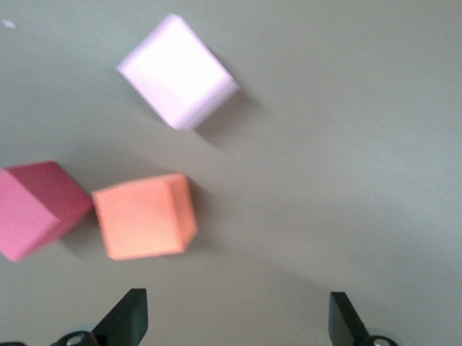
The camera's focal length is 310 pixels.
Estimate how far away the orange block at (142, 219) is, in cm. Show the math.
Actual size: about 8.3 cm
Edges: (101, 227), (193, 210)
Apparent size = sqrt((193 - 101)^2 + (227 - 210)^2) = 94 px
Depth = focal length * actual size / apparent size = 310 * 8.3 / 94 = 27.4 cm
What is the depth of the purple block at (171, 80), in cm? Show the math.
Actual size: about 6.1 cm
Edges: (148, 102), (207, 48)
Apparent size = sqrt((207 - 148)^2 + (102 - 48)^2) = 80 px
Depth = focal length * actual size / apparent size = 310 * 6.1 / 80 = 23.6 cm
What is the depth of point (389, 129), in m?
0.29
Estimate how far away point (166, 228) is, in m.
0.26
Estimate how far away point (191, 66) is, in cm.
23.1
